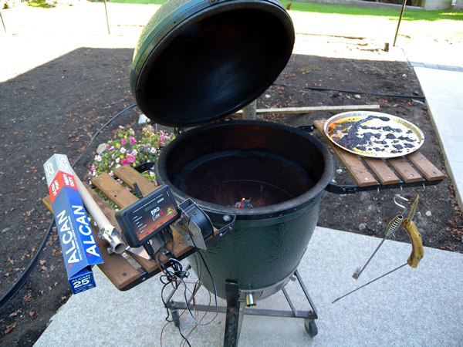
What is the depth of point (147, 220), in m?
1.04
